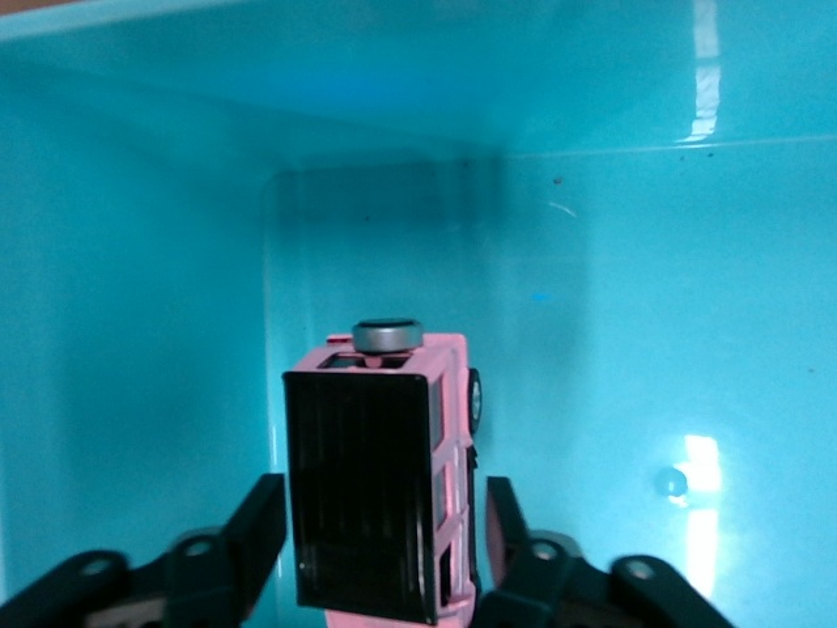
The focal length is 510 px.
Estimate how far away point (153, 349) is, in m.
0.153
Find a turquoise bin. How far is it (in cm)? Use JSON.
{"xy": [582, 186], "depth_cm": 17.0}
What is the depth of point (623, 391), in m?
0.171
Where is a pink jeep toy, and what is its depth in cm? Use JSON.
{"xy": [385, 399], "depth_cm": 12.7}
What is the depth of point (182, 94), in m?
0.129
